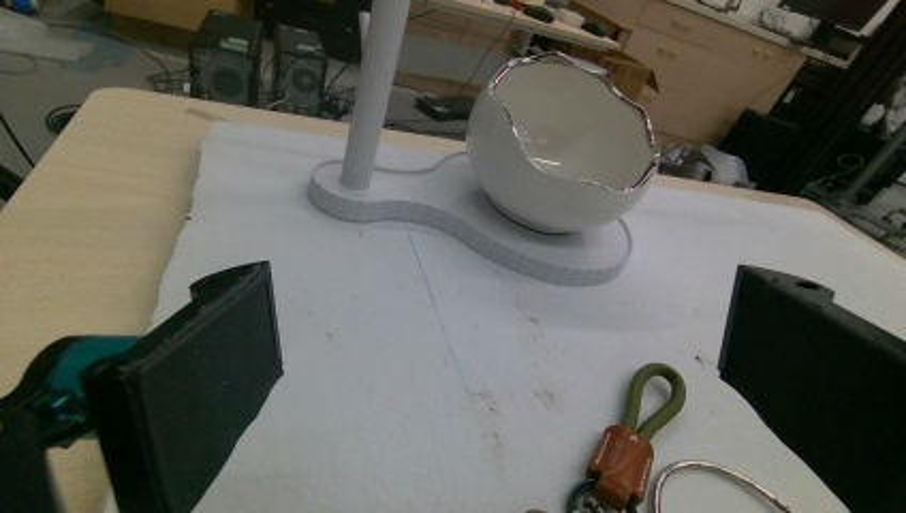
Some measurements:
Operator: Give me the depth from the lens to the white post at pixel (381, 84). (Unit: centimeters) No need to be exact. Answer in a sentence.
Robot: The white post at pixel (381, 84) sits 28 centimeters from the camera.
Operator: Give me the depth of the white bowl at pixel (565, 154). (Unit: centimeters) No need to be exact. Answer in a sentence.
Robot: The white bowl at pixel (565, 154) sits 38 centimeters from the camera.
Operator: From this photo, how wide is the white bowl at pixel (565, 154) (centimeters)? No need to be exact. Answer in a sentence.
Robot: The white bowl at pixel (565, 154) is roughly 13 centimeters across.
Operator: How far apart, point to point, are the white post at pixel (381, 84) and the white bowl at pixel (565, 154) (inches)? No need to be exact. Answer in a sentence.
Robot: The white bowl at pixel (565, 154) lies at a distance from the white post at pixel (381, 84) of about 7 inches.
